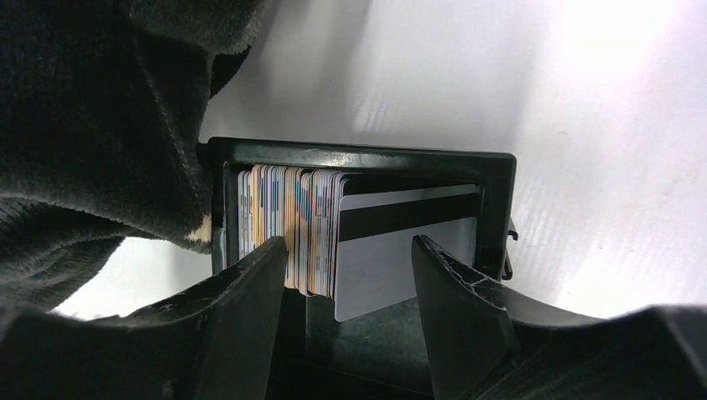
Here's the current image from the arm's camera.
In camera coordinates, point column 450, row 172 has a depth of 13.2 centimeters.
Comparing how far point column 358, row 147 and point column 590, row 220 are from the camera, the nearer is point column 358, row 147.
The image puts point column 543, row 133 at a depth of 18.1 centimeters.
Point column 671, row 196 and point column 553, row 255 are 5.8 centimeters apart.
